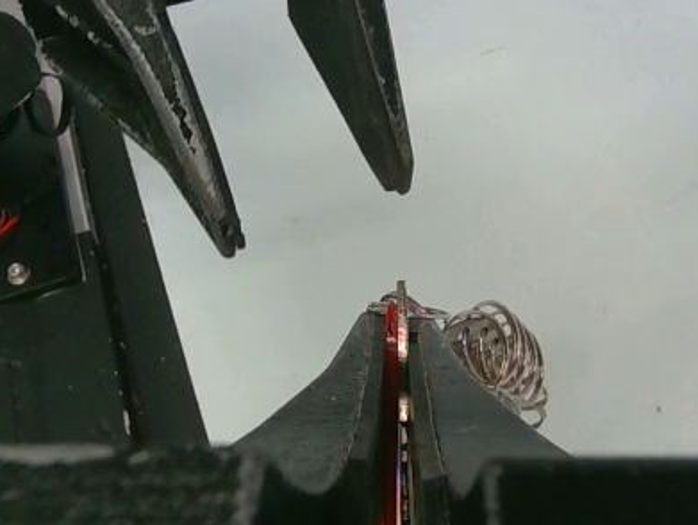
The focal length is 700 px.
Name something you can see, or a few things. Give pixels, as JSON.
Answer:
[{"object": "small red-headed key", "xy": [393, 431]}]

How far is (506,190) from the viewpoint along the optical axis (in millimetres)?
495

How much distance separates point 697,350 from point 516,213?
0.148m

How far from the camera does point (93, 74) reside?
6.55 inches

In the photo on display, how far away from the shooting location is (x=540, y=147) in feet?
1.700

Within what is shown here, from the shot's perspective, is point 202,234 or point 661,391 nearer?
point 661,391

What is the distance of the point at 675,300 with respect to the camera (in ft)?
1.426

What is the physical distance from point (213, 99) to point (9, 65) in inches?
6.68

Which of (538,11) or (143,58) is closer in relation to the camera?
(143,58)

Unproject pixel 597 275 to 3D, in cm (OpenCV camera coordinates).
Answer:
(16.3, 0.9, 44.9)

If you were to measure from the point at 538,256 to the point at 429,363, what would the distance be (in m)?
0.369

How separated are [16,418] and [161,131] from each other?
12.69 inches

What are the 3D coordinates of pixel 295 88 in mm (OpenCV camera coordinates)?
(-43, -141, 567)

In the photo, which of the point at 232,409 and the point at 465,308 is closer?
the point at 232,409

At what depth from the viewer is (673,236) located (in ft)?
1.524

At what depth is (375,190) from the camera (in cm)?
50.0

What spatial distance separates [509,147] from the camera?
519 millimetres

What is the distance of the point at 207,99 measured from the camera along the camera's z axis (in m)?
0.564
